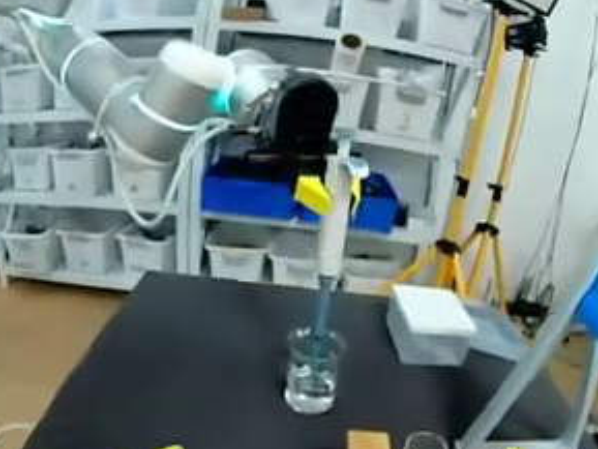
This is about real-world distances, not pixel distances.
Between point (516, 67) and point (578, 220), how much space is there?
3.426 ft

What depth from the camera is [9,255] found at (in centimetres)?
212.2

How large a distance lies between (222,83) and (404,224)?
1571mm

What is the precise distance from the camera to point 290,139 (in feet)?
1.56

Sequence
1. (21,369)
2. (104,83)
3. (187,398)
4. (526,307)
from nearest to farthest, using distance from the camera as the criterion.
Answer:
1. (187,398)
2. (104,83)
3. (21,369)
4. (526,307)

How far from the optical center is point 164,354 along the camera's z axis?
21.69 inches

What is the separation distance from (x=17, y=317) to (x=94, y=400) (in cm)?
186.1

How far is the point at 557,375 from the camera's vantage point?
1885mm

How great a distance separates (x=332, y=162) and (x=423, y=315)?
30.4 cm

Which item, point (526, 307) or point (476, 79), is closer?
point (476, 79)

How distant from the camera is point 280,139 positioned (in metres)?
0.47

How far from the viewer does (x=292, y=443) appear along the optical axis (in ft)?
1.39

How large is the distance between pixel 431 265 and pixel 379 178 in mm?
527

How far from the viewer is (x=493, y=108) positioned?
2180 millimetres

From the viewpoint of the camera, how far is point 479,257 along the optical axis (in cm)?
200.9

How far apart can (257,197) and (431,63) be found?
109.0 centimetres

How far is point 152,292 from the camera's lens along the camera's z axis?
2.341ft

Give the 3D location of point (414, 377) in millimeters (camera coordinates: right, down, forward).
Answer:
(157, 206, 553)

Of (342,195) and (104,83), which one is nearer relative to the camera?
(342,195)

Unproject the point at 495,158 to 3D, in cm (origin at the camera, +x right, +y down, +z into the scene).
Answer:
(107.9, -40.3, 226.1)

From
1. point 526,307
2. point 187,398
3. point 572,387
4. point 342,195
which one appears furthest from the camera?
point 526,307

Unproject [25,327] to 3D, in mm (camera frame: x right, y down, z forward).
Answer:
(-1342, 431, 1783)

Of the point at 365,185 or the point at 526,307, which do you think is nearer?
the point at 365,185
